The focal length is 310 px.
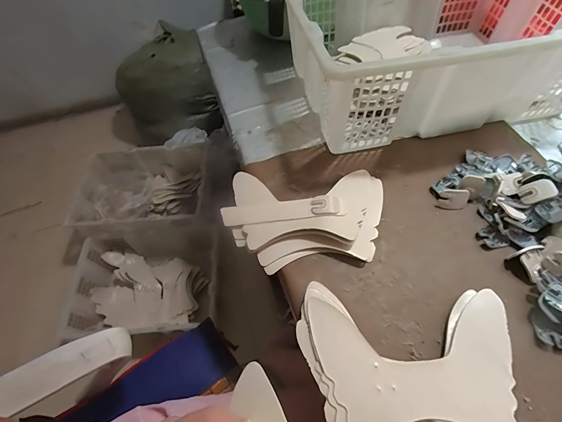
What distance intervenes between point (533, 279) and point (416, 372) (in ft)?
0.649

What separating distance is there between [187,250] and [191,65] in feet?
2.491

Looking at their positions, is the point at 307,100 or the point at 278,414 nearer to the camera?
the point at 278,414

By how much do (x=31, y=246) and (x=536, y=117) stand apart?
1722 millimetres

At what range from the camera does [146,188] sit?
1176mm

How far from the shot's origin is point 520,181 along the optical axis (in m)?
0.443

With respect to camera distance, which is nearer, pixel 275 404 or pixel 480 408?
pixel 275 404

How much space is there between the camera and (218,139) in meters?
1.465

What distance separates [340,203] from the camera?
429mm

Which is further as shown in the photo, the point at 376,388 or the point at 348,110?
the point at 348,110

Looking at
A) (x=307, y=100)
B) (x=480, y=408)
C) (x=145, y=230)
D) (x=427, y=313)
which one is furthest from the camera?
(x=145, y=230)

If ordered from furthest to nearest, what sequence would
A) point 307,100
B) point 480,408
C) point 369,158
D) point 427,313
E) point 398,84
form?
point 307,100
point 369,158
point 398,84
point 427,313
point 480,408

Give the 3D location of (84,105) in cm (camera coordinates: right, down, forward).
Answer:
(-112.9, -60.5, 175.8)

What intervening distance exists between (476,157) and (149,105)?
1.321 m

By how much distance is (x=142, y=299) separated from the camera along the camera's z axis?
3.617ft

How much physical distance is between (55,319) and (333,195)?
0.992 m

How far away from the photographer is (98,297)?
1089mm

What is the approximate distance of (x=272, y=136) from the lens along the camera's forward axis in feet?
1.815

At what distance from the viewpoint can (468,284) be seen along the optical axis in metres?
0.382

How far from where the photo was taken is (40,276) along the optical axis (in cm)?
118.8

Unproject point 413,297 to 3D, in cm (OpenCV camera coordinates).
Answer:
(16.4, 10.6, 37.9)

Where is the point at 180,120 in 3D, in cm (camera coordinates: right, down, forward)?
(-45.3, -40.7, 138.1)

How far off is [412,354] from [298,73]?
0.560 meters
